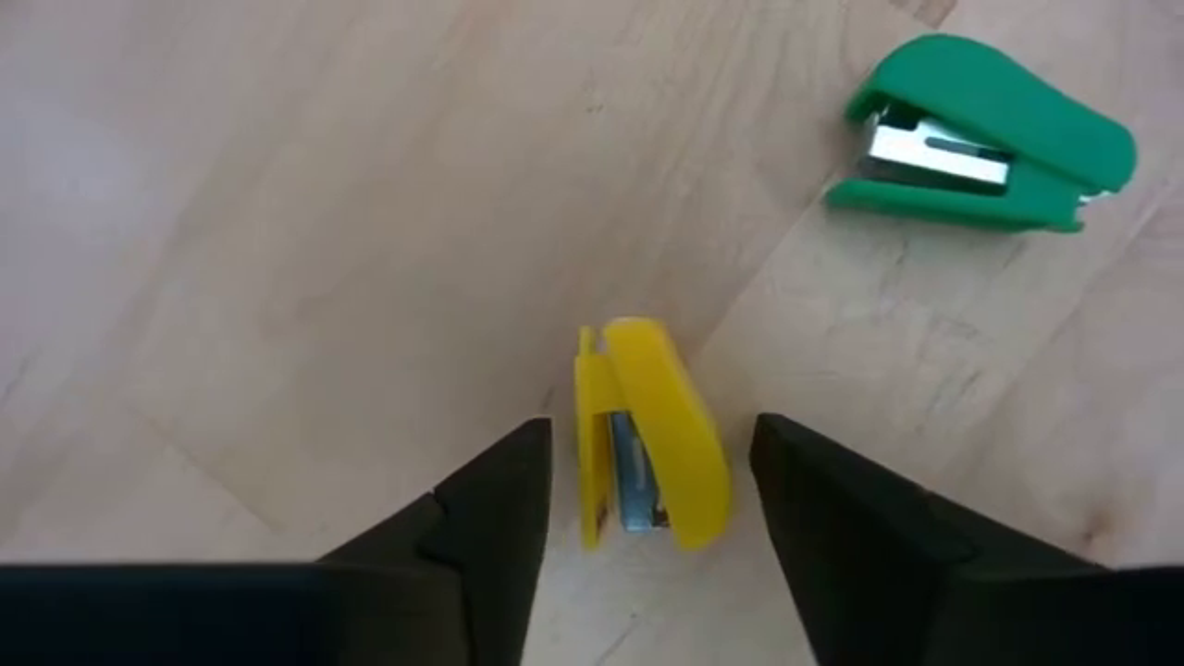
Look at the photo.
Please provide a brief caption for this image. Gripper above two staplers on wood
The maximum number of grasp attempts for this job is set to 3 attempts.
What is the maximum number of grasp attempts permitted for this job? 3 attempts
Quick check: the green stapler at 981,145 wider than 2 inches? No.
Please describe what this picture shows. Two black gripper fingers are positioned on either side of a yellow stapler on a light wooden surface, with a green stapler lying nearby.
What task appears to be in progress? The gripper appears to be about to grasp the yellow stapler.
